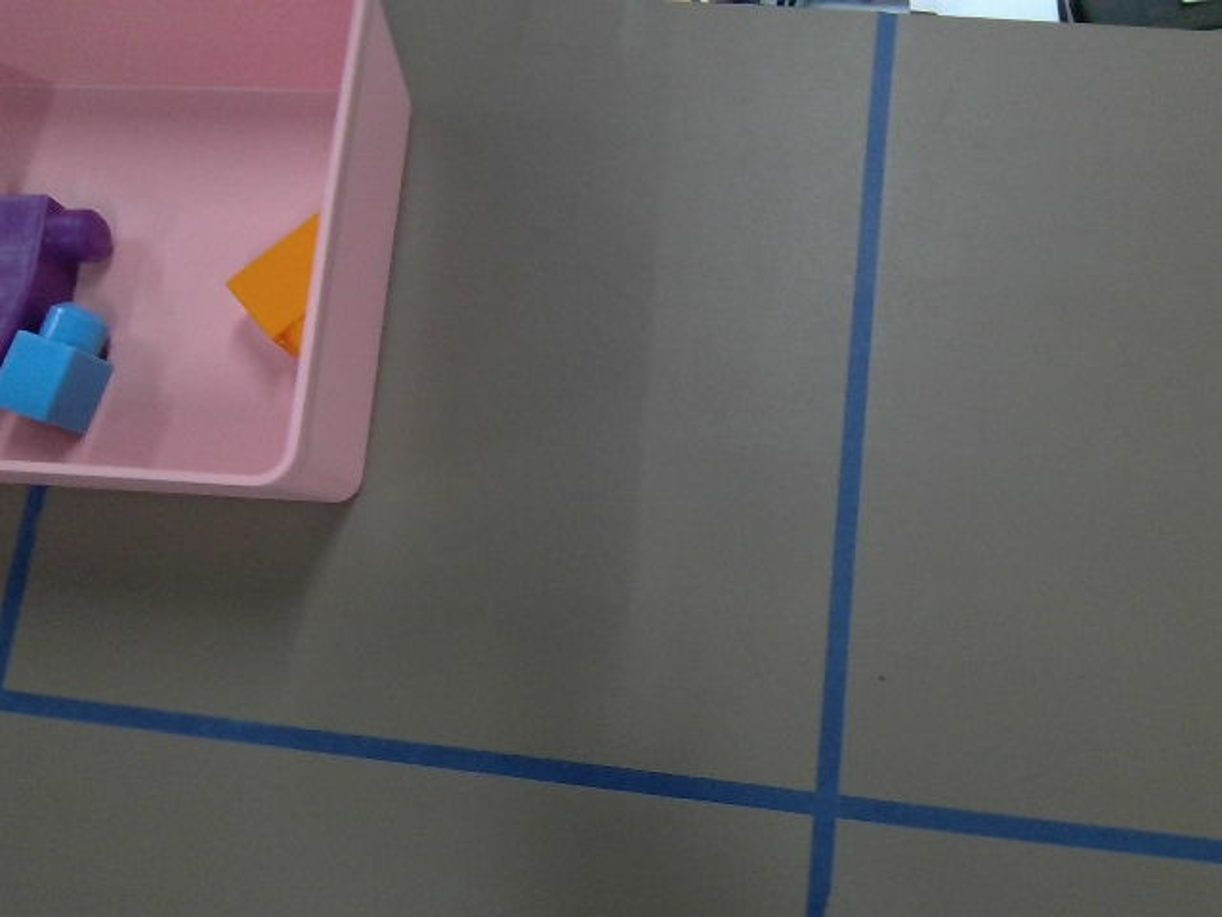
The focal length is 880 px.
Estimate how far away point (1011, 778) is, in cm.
38.7
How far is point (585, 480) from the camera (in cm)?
42.4
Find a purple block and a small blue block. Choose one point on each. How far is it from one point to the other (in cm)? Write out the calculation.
Purple block: pixel (48, 239), depth ≈ 43.3 cm
Small blue block: pixel (52, 383), depth ≈ 41.3 cm
Gap in the image plane ≈ 7.4 cm
Depth gap = 43.3 − 41.3 = 2.0 cm
Distance = √(gap in the image plane² + depth gap²) = √(7.4² + 2.0²) = 7.7 cm
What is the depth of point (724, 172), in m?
0.454
